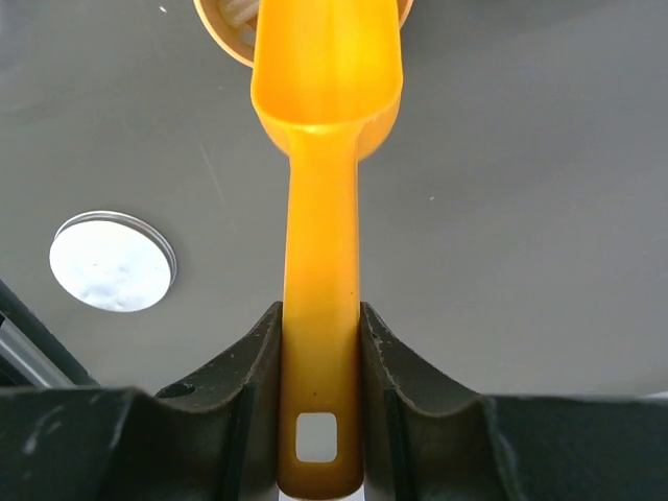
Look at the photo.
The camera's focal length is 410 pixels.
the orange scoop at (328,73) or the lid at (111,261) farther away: the lid
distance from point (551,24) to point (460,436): 28.1 cm
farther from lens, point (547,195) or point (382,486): point (547,195)
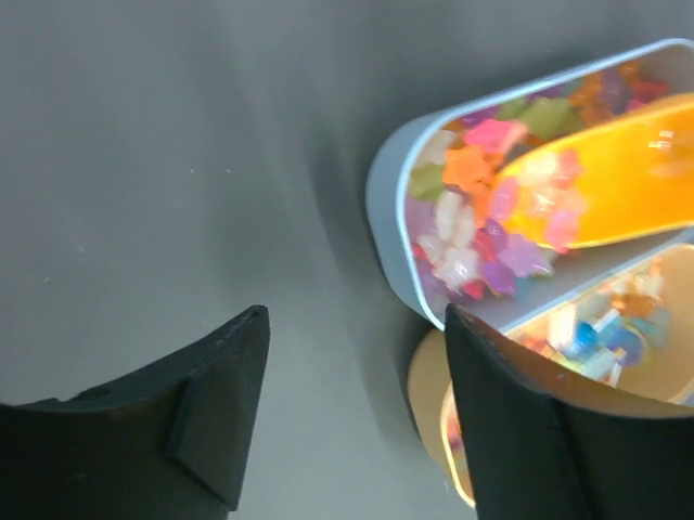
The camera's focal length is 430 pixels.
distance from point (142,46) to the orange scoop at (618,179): 22.4 cm
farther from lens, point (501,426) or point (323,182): point (323,182)
